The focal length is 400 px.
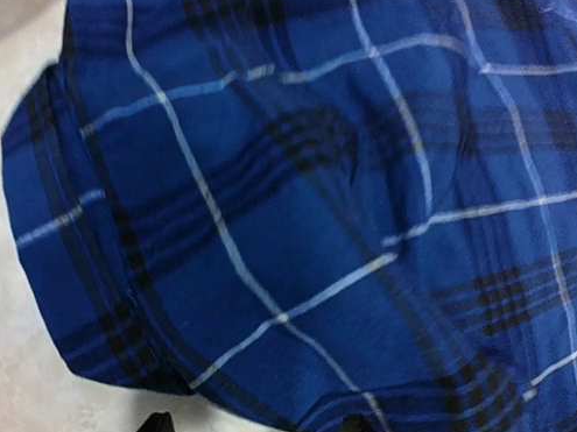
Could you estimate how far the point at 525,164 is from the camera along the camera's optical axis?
9.37 inches

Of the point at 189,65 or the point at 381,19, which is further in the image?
the point at 381,19

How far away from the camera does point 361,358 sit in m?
0.13

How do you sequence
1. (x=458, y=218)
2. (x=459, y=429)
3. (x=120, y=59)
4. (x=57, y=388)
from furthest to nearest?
(x=458, y=218), (x=120, y=59), (x=57, y=388), (x=459, y=429)

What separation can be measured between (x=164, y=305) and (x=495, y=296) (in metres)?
0.18

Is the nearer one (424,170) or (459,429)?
(459,429)

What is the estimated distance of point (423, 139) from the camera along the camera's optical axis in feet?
0.64

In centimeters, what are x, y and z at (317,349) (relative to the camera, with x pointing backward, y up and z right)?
(-14.1, -4.9, 1.1)

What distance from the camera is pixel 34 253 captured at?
13.9 centimetres

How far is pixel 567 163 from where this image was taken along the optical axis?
0.25 meters

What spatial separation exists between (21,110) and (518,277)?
0.945 feet

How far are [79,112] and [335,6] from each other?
0.516 feet

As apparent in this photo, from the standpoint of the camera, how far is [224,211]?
0.16m

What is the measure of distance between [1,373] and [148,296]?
0.09 m

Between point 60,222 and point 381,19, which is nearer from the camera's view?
point 60,222

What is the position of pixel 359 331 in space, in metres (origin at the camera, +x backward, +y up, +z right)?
(-0.129, -0.039, 0.024)

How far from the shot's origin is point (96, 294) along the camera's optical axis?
0.14m

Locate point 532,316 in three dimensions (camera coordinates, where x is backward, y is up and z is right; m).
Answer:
(-0.207, -0.059, 0.150)

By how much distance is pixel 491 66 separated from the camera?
0.840 ft

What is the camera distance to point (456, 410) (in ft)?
0.39

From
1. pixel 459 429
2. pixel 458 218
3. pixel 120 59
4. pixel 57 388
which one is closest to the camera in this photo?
pixel 459 429

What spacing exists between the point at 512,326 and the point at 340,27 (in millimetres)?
200
